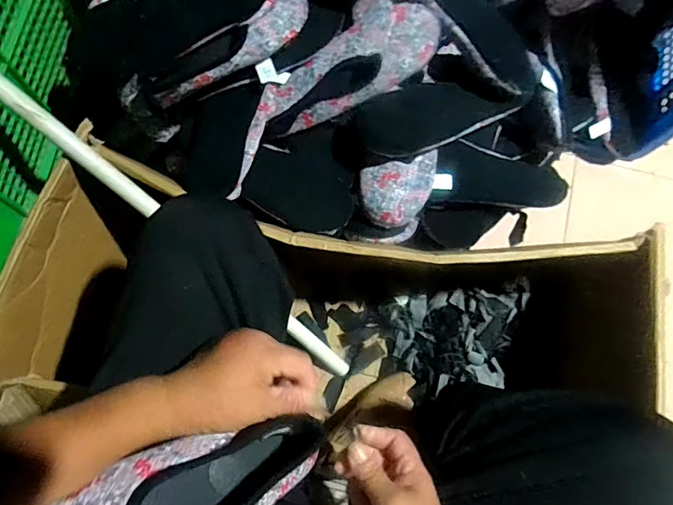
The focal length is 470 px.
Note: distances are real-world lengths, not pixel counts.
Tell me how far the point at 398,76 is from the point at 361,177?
131mm

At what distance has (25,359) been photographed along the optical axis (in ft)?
1.85

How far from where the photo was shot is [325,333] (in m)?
0.81

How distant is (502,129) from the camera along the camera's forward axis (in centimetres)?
76.4

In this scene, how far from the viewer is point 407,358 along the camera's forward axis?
780mm

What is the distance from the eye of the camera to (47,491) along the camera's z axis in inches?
11.32

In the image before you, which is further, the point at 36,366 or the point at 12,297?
the point at 36,366

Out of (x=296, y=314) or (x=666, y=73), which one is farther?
(x=666, y=73)

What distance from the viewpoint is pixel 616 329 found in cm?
57.5

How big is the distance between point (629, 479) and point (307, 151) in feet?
1.82

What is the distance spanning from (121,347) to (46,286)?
0.921 ft

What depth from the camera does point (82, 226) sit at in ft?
2.04

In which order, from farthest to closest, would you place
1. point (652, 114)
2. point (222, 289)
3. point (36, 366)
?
1. point (652, 114)
2. point (36, 366)
3. point (222, 289)

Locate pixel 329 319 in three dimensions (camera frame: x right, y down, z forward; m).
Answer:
(-0.014, 0.118, 0.816)

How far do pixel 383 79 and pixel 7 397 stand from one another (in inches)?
23.56

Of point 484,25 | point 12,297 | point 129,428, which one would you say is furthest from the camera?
point 484,25

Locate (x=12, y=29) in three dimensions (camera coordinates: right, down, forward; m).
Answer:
(-0.425, -0.291, 0.596)

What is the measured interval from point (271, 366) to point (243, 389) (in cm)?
2.7

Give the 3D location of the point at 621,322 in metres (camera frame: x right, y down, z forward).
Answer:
(0.324, 0.082, 0.570)

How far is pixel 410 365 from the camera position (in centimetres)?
77.6

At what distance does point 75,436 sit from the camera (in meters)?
0.30

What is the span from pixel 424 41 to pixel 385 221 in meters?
0.22

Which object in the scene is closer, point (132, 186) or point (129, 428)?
point (129, 428)
